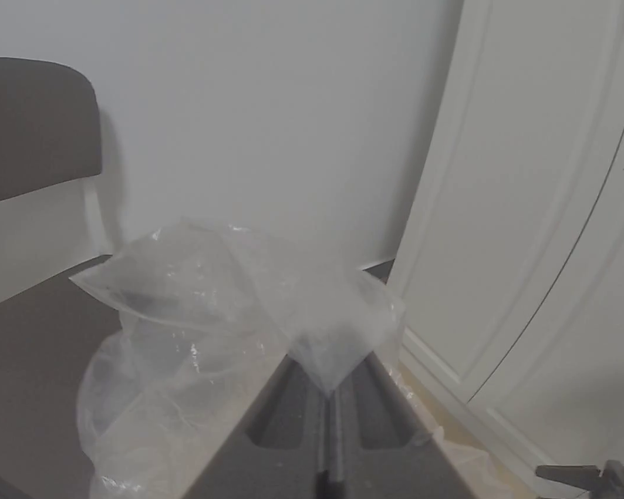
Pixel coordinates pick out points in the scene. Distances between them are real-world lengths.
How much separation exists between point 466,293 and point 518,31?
59.6 cm

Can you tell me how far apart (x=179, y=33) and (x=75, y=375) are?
1.911 ft

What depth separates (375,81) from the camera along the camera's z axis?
730 mm

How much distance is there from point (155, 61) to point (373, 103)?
576 millimetres

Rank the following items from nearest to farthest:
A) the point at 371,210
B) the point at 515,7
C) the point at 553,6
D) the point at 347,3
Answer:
1. the point at 553,6
2. the point at 515,7
3. the point at 347,3
4. the point at 371,210

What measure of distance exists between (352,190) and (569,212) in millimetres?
608

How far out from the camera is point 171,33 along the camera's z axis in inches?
17.24

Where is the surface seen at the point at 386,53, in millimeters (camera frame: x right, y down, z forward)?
(205, -526, 691)

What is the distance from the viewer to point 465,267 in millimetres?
681

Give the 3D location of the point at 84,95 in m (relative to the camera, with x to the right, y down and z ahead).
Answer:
(-0.382, -0.230, 0.386)

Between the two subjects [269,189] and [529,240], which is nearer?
[529,240]

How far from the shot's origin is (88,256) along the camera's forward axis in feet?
1.874

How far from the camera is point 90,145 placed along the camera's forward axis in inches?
16.98

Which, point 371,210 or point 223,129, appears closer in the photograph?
point 223,129

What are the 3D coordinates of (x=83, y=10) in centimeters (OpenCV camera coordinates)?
(-40.7, -37.8, 33.7)

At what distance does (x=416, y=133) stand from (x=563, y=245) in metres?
0.621

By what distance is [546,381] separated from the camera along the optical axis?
55.4 cm

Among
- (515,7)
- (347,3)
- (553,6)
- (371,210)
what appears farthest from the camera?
(371,210)

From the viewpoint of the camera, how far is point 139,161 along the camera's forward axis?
1.836 feet

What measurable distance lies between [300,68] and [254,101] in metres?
0.135

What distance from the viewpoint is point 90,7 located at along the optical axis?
0.339 m

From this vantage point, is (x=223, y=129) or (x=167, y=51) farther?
(x=223, y=129)

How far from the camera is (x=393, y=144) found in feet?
2.967
